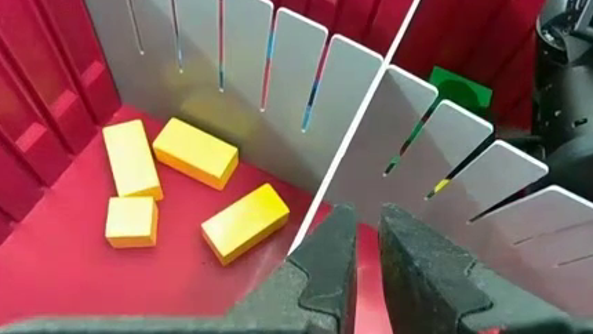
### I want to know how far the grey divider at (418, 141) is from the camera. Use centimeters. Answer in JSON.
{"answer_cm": 22.2}

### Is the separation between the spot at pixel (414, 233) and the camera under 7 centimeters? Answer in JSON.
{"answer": false}

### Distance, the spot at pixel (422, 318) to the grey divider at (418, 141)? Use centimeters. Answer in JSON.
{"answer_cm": 16.2}

